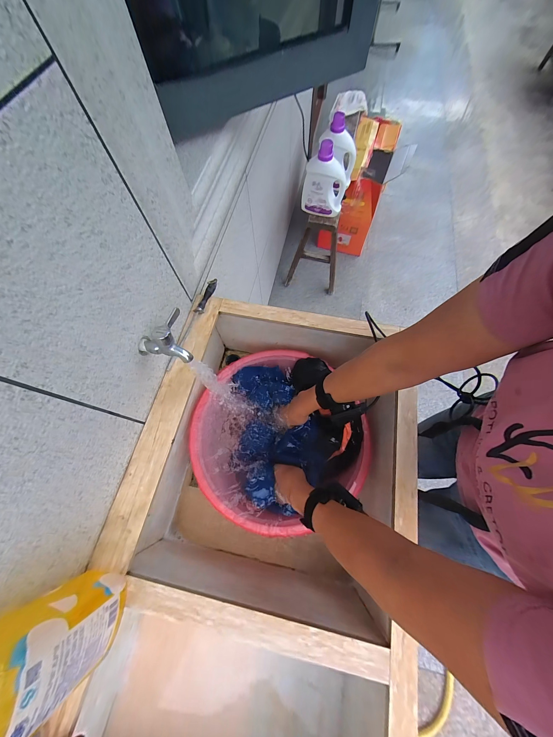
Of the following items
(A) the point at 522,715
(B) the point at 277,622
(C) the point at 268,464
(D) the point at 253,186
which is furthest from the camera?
(D) the point at 253,186

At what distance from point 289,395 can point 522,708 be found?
473 mm

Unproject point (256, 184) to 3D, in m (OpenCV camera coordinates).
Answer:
(-0.108, -1.013, 1.355)

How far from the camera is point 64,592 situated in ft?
1.085

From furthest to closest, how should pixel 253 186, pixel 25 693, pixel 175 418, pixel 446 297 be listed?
pixel 446 297 → pixel 253 186 → pixel 175 418 → pixel 25 693

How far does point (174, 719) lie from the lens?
539 millimetres

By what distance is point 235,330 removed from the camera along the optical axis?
2.181 feet

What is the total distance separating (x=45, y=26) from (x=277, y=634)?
755mm

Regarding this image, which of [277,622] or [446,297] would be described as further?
[446,297]

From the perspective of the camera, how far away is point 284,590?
46.5 centimetres

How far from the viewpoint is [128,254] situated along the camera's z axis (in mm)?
375

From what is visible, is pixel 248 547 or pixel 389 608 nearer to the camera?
pixel 389 608

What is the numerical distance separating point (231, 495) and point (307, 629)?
0.239m

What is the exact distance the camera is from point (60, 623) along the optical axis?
0.279 m

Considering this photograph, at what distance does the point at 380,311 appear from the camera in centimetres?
151.7

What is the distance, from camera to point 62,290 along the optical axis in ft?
0.945

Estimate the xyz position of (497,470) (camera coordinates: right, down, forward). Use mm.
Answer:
(216, 100, 240)

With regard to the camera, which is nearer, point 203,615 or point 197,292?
point 203,615

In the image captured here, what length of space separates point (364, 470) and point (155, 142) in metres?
0.696

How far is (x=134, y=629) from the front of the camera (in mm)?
521

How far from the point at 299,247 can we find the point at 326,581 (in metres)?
1.406

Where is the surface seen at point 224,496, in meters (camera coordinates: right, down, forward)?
(-0.107, 0.266, 0.513)

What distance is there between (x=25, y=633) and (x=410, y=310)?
5.800 feet
